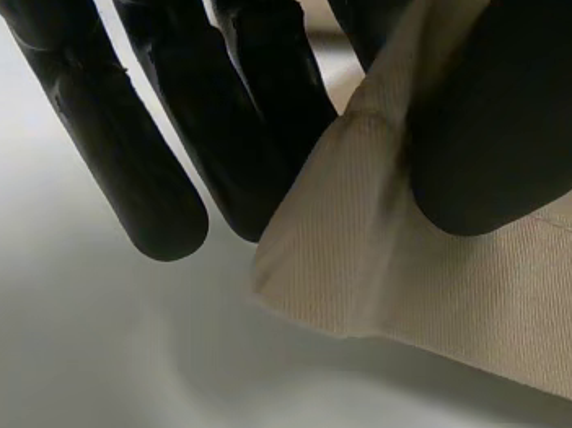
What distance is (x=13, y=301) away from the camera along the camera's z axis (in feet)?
0.945

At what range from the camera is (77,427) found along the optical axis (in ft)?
0.835

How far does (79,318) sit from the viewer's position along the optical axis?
285 millimetres

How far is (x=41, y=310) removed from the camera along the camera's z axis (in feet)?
0.939

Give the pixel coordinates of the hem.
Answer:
(532,292)
